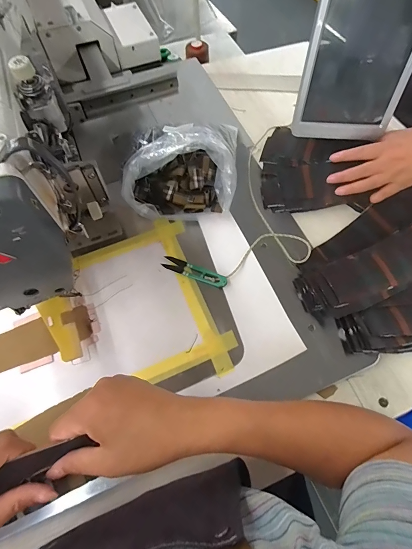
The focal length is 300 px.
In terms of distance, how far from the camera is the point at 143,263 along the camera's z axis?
0.477m

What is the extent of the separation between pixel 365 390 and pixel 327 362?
0.063m

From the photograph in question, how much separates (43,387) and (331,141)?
0.586m

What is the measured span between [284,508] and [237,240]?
34.7 centimetres

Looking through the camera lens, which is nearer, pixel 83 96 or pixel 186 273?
pixel 186 273

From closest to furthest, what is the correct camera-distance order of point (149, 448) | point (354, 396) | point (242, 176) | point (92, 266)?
point (149, 448)
point (354, 396)
point (92, 266)
point (242, 176)

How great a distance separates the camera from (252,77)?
709 millimetres

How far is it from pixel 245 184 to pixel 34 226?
425 millimetres

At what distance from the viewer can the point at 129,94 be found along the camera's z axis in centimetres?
57.9

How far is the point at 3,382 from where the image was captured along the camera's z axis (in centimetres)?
40.9

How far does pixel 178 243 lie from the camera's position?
497mm

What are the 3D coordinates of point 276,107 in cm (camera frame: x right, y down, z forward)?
(15.5, -36.7, 66.7)

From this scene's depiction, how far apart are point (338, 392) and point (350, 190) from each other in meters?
0.315

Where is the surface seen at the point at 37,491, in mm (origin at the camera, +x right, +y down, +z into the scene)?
(-135, 174, 244)

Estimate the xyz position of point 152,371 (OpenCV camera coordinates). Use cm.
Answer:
(-7.1, 12.9, 40.4)

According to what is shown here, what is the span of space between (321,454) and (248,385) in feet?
0.444

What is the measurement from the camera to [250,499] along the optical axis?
0.257 meters

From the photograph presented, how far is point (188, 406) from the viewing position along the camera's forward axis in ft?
0.865

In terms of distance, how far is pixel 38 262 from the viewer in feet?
0.947

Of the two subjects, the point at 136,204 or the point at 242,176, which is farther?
the point at 242,176

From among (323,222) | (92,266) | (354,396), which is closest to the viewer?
(354,396)

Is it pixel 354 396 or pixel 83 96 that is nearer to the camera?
pixel 354 396

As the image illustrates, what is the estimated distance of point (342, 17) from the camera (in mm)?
391
